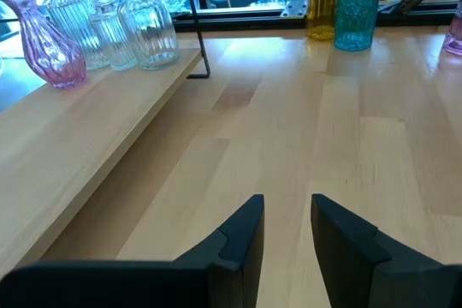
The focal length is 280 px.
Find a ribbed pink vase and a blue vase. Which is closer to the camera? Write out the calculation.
Ribbed pink vase: pixel (54, 56), depth ≈ 32.8 cm
Blue vase: pixel (354, 14), depth ≈ 42.4 cm
Comparison: 32.8 < 42.4
Answer: ribbed pink vase
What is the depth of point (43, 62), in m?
0.33
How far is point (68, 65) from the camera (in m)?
0.34
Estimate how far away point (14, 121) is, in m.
0.31
